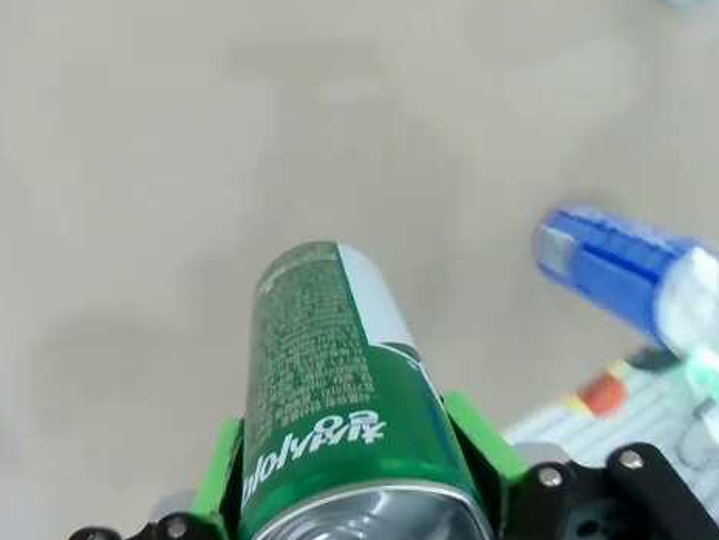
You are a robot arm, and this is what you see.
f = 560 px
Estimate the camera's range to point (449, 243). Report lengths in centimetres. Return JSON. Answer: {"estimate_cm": 34.1}
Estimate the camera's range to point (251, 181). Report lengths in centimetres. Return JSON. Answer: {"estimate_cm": 30.8}
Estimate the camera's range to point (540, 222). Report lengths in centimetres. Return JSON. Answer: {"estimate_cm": 34.8}
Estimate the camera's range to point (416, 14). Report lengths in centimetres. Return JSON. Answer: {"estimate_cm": 29.8}
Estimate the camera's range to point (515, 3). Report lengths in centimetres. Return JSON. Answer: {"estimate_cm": 30.5}
